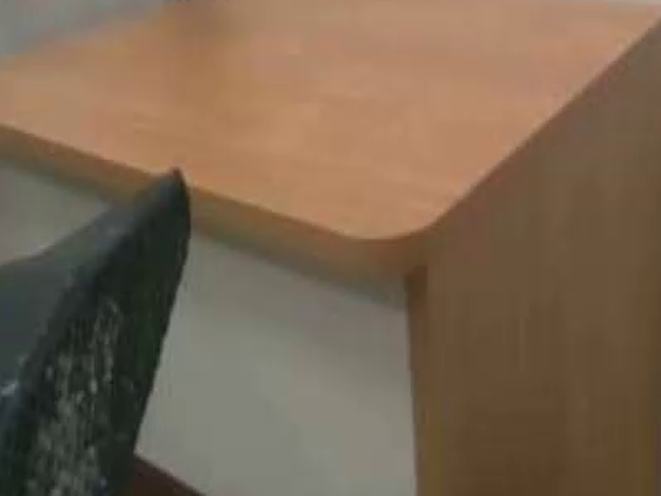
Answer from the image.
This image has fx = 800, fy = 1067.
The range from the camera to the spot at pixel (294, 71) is 20 in.
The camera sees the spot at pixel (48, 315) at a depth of 4 in.
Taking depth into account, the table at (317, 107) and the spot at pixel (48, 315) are 14 in apart.
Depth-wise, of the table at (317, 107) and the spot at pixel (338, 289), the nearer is the spot at pixel (338, 289).
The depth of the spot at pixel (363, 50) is 21 in.
